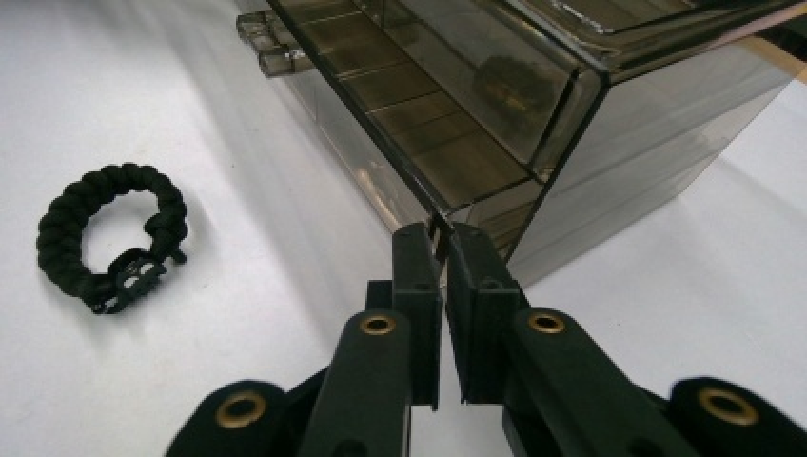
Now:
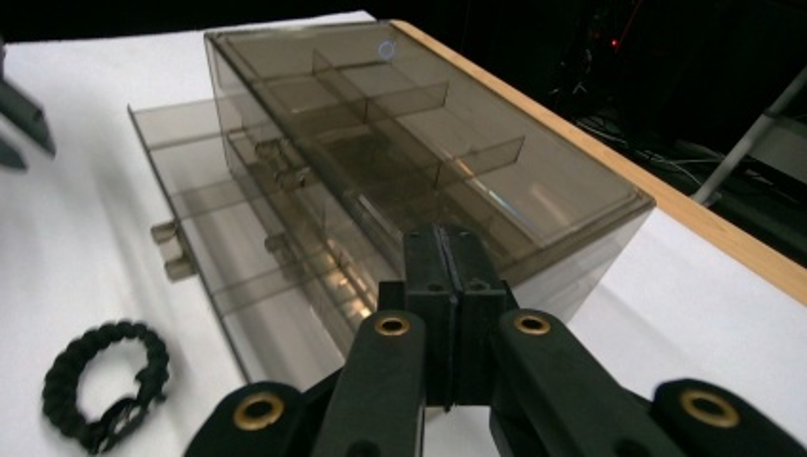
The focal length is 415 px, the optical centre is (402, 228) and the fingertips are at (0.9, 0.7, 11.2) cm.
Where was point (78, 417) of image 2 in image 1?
[81, 272]
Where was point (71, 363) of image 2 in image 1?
[69, 211]
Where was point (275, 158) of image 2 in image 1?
out of view
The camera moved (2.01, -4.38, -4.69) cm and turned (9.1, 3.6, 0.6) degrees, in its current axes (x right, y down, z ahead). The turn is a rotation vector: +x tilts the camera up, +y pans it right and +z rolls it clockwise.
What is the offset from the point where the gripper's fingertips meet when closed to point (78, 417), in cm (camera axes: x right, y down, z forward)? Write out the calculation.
Same point in image 1: (81, 272)
Lens distortion: small
With the camera's turn undone = (81, 272) rotated by (-9.1, -3.6, -0.6) degrees = (27, 349)
Shift in y = 349 - 417 = -68 px
Pixels from centre = 349 - 228 = 121 px
Depth = (focal length * move down - pixels from centre * move ahead) / shift = (415 * (-4.38) - 121 * (-4.69)) / (-68) = (-1817.7 - (-567.49)) / (-68) = -1250.21 / (-68) = 18.4 cm
Right of the camera ~ -14.5 cm
Down from the camera ~ 8.5 cm
From the fingertips = (right, down, depth) - fingertips = (-14.5, 8.5, 18.4) - (0.9, 0.7, 11.2) = (-15.4, 7.8, 7.2) cm
If I closed now, would that point be between the fingertips? no
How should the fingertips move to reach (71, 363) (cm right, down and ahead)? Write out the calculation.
Same point in image 1: (69, 211)
Lens distortion: small
With the camera's turn undone = (69, 211) rotated by (-9.1, -3.6, -0.6) degrees = (21, 282)
Shift in y = 282 - 363 = -81 px
Pixels from centre = 282 - 228 = 54 px
Depth = (focal length * move down - pixels from centre * move ahead) / shift = (415 * (-4.38) - 54 * (-4.69)) / (-81) = (-1817.7 - (-253.26)) / (-81) = -1564.44 / (-81) = 19.3 cm
Right of the camera ~ -15.6 cm
Down from the camera ~ 6.4 cm
From the fingertips = (right, down, depth) - fingertips = (-15.6, 6.4, 19.3) - (0.9, 0.7, 11.2) = (-16.5, 5.7, 8.1) cm
If I closed now, would that point be between the fingertips? no
